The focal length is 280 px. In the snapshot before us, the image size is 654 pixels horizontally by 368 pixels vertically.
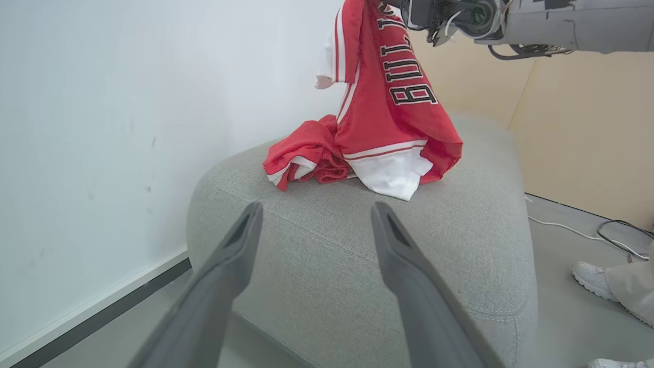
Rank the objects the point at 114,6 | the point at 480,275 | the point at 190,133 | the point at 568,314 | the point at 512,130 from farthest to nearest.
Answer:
1. the point at 512,130
2. the point at 568,314
3. the point at 190,133
4. the point at 114,6
5. the point at 480,275

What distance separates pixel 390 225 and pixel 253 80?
0.658 metres

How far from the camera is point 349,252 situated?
34.8cm

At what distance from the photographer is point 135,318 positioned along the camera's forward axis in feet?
1.675

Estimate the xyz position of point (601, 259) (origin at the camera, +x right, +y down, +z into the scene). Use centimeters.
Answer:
(103.9, 28.3, 100.2)

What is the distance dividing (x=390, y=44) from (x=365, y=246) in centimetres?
25.8

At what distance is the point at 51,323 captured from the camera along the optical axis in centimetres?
40.6

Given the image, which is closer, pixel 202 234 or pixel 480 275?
pixel 480 275

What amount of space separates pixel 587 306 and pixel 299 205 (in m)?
0.951

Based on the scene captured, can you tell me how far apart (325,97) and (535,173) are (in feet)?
3.717

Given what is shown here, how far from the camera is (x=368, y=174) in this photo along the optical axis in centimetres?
41.7

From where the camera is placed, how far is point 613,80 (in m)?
1.114

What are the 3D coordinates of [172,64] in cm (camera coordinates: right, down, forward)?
(-27.7, -21.5, 48.6)

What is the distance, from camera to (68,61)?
353mm

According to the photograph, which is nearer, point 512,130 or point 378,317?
point 378,317

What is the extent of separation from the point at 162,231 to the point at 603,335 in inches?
44.60

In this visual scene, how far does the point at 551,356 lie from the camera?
61.1cm

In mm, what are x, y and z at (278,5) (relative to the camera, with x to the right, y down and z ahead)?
(-114, -426, 664)

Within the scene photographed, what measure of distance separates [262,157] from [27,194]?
1.132 ft

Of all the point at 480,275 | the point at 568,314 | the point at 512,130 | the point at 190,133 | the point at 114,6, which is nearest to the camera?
the point at 480,275

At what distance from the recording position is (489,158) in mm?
627

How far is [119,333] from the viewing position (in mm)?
477
